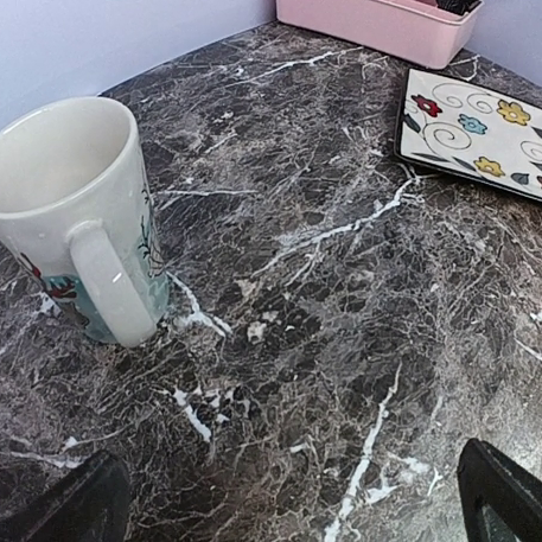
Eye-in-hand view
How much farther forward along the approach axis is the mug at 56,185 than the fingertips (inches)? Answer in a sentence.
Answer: Projected onto the approach axis, the distance from the fingertips to the mug at 56,185 comes to 6.1 in.
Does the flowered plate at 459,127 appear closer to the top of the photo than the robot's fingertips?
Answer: Yes.
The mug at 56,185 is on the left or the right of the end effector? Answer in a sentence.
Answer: Compared with the jaws, the mug at 56,185 is off to the left.
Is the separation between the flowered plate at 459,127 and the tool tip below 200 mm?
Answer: no
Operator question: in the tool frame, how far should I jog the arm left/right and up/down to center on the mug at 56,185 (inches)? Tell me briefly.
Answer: It's 5.6 in to the left and 1.5 in up.
